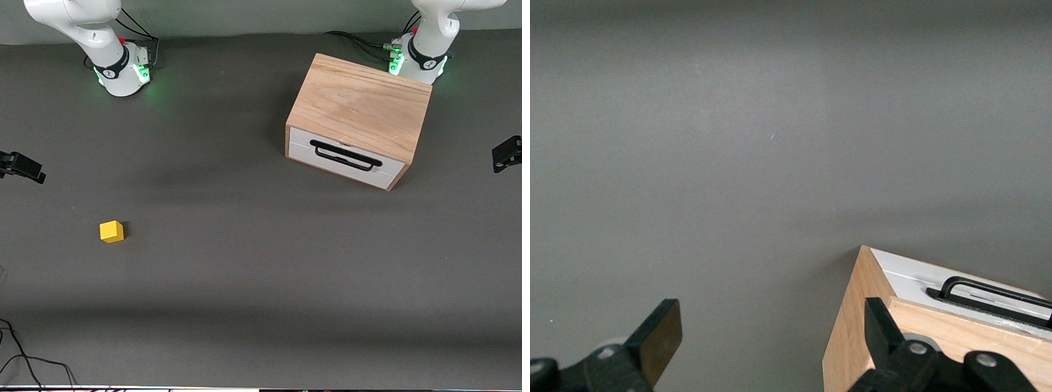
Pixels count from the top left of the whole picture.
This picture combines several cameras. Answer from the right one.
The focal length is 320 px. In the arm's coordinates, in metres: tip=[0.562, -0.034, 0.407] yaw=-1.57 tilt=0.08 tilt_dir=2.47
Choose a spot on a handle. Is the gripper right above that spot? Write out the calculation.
Handle: pixel (998, 290)
Spot straight below the gripper: (798, 199)
Error right in the image ≈ 0.271 m
Error up in the image ≈ -0.101 m
Image right, in the arm's axes = (cos(yaw), sin(yaw)) = (cos(-1.57), sin(-1.57)) = (0.001, -1.000)
Image up, in the arm's axes = (-sin(yaw), cos(yaw)) = (1.000, 0.001)
Move = error right * image right + error up * image up = 0.271 * (0.001, -1.000) + (-0.101) * (1.000, 0.001) = (-0.101, -0.271) m
Goal = tip + move = (0.562, -0.034) + (-0.101, -0.271) = (0.461, -0.305) m
Distance to move = sqrt((-0.101)^2 + (-0.271)^2) = 0.289 m
Lined up (within 0.02 m)? 0.289 >= 0.02, so no
